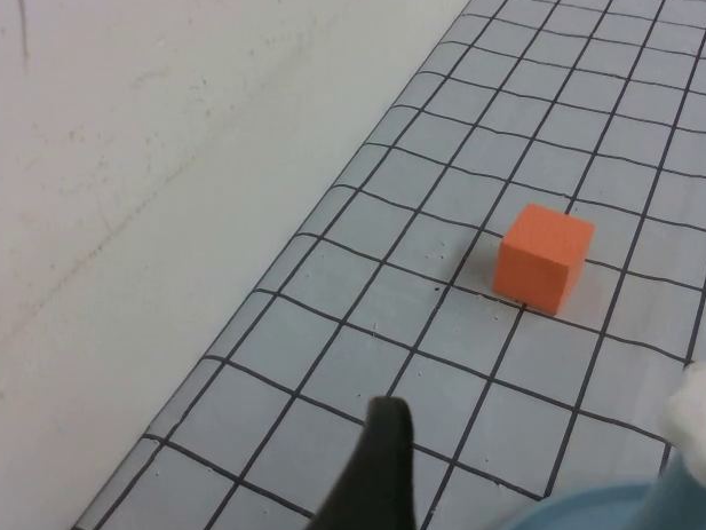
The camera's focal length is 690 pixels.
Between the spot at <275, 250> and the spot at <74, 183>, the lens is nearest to the spot at <74, 183>.
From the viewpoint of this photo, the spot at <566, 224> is 43 centimetres away.
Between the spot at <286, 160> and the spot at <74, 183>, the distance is 17 centimetres.
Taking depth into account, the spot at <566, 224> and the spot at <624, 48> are 30 centimetres apart.
